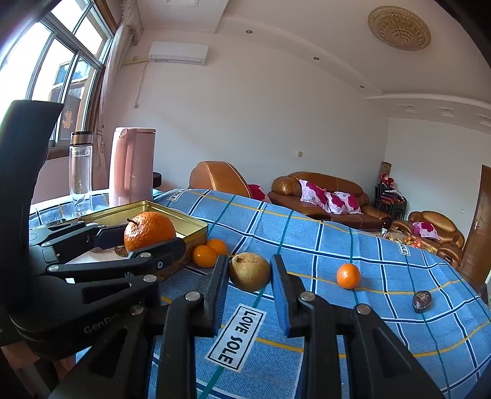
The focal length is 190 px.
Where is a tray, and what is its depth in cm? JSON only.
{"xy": [190, 226], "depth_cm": 35.8}
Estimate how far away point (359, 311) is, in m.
0.060
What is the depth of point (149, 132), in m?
0.410
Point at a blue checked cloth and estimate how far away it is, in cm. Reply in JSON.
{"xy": [322, 245], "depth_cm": 37.0}
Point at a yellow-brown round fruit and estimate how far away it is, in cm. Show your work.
Location: (250, 276)
Edge pixels: (246, 291), (254, 252)
Span in pixels = sqrt((254 - 246)^2 + (291 - 252)^2) = 40 px
True span ≈ 2.4 cm
Depth = focal length * true span / span in pixels = 190 * 2.4 / 40 = 11.4 cm
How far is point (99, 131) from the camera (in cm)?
157.9
